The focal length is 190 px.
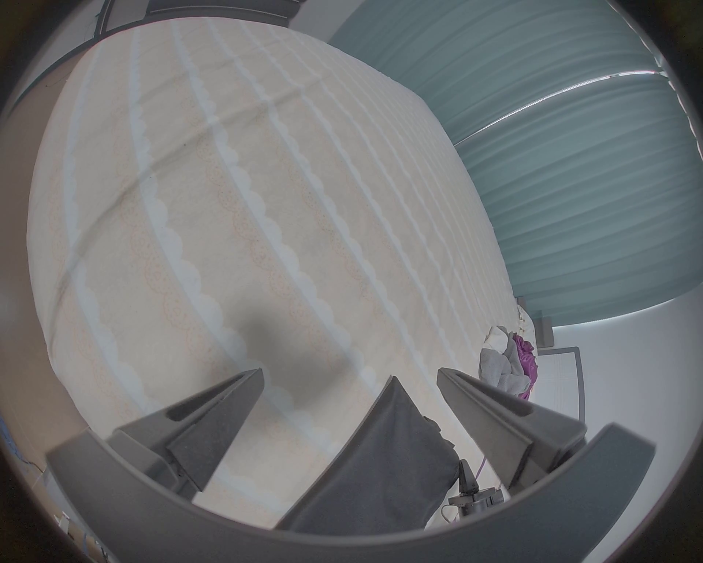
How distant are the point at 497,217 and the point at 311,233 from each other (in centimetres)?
154.5

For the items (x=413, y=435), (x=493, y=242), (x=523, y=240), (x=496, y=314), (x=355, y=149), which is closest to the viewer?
(x=413, y=435)

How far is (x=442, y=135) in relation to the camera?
29.45 inches

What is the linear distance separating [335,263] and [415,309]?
0.139m

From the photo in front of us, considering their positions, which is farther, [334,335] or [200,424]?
[334,335]

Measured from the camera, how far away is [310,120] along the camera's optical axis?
0.211 m

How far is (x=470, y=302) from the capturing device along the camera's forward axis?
40.9cm

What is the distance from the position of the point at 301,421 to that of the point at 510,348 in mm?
629

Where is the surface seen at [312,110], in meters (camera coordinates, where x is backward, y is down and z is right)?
(-0.216, -0.252, -0.056)

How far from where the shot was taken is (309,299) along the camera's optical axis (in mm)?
167

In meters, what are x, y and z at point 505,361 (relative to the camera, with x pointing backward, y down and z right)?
(-0.391, 0.209, 0.407)

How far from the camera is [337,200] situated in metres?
0.212

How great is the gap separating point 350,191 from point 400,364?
0.226 meters

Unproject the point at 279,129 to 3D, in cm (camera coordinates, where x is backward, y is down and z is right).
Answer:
(-17.9, -17.9, -8.4)

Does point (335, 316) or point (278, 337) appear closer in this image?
point (278, 337)

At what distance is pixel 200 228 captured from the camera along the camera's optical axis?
11.9cm

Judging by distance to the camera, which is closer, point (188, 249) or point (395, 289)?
point (188, 249)

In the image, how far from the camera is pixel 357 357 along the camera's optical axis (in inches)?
7.29

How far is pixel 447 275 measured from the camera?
35.2 centimetres

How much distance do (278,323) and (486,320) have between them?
57.2 centimetres

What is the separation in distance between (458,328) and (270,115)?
46.5cm

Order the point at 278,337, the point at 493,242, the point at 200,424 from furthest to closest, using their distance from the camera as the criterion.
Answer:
the point at 493,242 > the point at 278,337 > the point at 200,424

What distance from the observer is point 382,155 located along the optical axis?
11.80 inches
